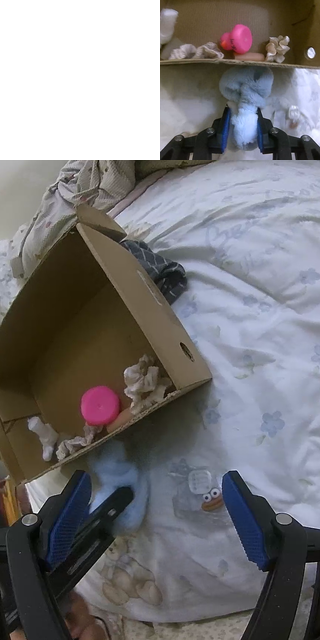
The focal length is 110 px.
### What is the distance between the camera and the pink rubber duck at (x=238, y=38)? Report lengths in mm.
129

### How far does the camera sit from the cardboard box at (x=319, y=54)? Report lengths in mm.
128

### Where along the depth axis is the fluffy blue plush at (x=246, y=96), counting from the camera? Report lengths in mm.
101

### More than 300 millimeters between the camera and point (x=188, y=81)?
No

